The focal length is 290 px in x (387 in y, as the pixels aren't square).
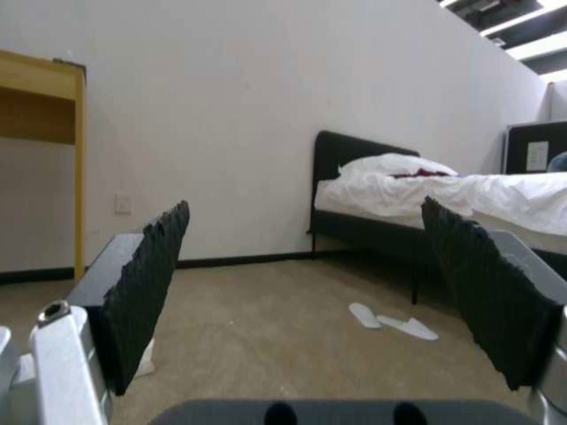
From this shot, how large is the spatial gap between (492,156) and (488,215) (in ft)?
10.96

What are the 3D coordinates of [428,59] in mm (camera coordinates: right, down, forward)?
(1580, -1257, 3133)

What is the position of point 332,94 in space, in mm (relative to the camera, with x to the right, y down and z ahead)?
(430, -777, 2529)

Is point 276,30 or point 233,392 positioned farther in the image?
point 276,30

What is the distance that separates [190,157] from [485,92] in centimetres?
383.7

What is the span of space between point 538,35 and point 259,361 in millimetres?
7899

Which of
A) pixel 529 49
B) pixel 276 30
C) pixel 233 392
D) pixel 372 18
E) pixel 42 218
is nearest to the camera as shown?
pixel 233 392

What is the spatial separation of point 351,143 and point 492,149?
2642 millimetres

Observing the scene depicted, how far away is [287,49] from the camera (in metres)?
2.28

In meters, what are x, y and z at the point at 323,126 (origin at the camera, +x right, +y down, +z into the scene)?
(0.349, -0.561, 2.505)

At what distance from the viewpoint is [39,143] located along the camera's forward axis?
157.8 cm

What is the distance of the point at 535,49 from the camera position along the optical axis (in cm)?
590.6

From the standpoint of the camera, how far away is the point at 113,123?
5.676 ft

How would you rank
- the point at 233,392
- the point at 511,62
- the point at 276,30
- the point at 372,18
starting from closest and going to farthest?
the point at 233,392, the point at 276,30, the point at 372,18, the point at 511,62

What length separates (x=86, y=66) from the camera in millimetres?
1633

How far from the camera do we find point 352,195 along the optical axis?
207.4 centimetres

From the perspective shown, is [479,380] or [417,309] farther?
[417,309]

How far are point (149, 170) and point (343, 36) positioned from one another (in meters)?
1.82

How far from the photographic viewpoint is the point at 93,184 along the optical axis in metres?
1.70

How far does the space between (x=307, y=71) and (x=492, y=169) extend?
3.18 m

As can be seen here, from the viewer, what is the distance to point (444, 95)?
3309 mm

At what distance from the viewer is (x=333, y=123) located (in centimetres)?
255.6

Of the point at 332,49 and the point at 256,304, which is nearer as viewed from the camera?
the point at 256,304
